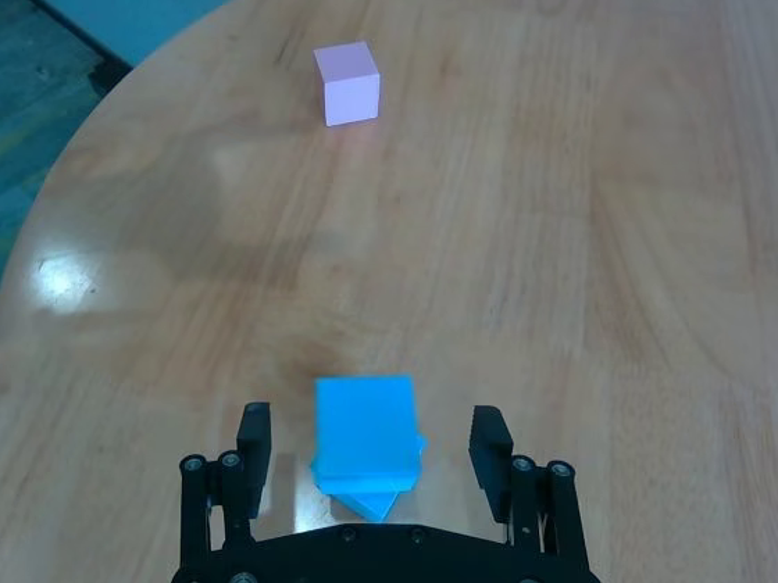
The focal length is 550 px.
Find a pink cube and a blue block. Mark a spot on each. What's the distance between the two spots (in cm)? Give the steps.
Pink cube: at (350, 77), depth: about 29.0 cm
Blue block: at (368, 455), depth: about 18.6 cm
Gap in the image plane: about 16.7 cm
Depth gap = 29.0 - 18.6 = 10.4 cm
Straight-line distance = sqrt(gap in the image plane^2 + depth gap^2) = sqrt(16.7^2 + 10.4^2) = 19.7 cm
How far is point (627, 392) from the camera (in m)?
0.229
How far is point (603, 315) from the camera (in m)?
0.248
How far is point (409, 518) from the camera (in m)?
0.207
